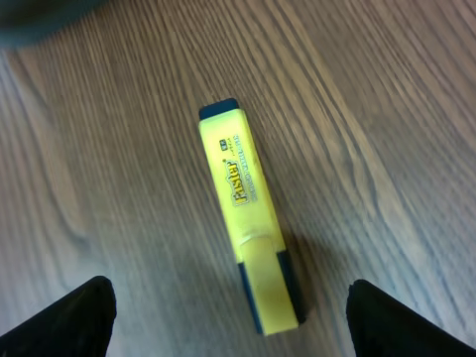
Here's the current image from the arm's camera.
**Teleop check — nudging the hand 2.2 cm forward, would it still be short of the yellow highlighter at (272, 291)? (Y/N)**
Y

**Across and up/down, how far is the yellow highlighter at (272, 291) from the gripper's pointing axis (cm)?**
1.7 cm to the right and 3.5 cm down

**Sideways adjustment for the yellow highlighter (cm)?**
1.7 cm to the right

